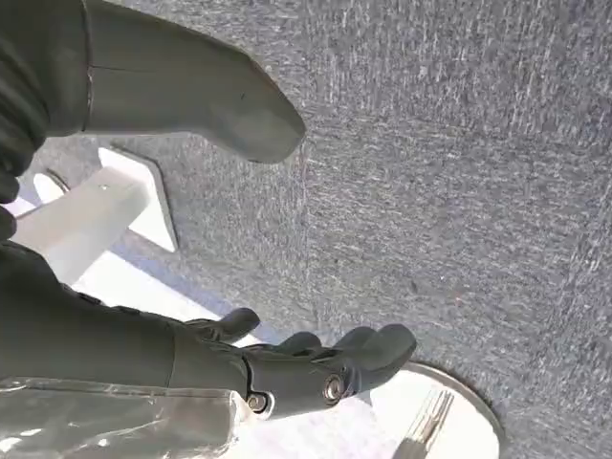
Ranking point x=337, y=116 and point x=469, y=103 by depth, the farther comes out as point x=337, y=116.
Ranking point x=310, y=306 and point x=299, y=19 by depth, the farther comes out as point x=310, y=306.
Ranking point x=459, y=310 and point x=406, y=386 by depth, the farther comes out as point x=406, y=386.
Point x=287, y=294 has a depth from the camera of 108.0 centimeters.
